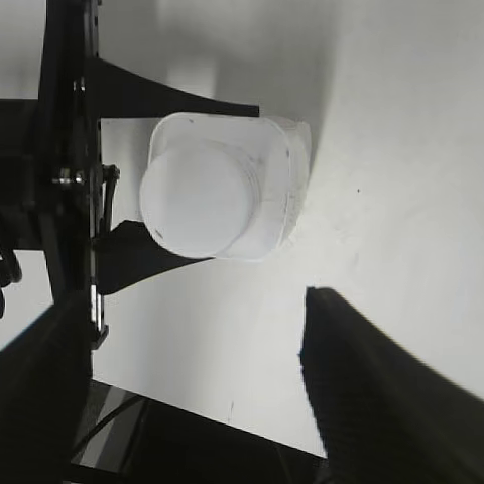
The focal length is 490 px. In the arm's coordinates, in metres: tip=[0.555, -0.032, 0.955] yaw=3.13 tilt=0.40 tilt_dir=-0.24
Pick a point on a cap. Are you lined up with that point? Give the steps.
Cap: pixel (198, 195)
Spot straight below the gripper: (271, 226)
Error right in the image ≈ -0.020 m
Error up in the image ≈ 0.018 m
Image right, in the arm's axes = (cos(yaw), sin(yaw)) = (cos(3.13), sin(3.13)) = (-1.000, 0.012)
Image up, in the arm's axes = (-sin(yaw), cos(yaw)) = (-0.012, -1.000)
Move = error right · image right + error up · image up = -0.020 · (-1.000, 0.012) + 0.018 · (-0.012, -1.000) = (0.020, -0.018) m
New position = tip + move = (0.555, -0.032) + (0.020, -0.018) = (0.575, -0.050) m
Distance to move = √(0.020² + (-0.018)²) = 0.027 m
Lined up (within 0.02 m)? 0.027 ≥ 0.02, so no
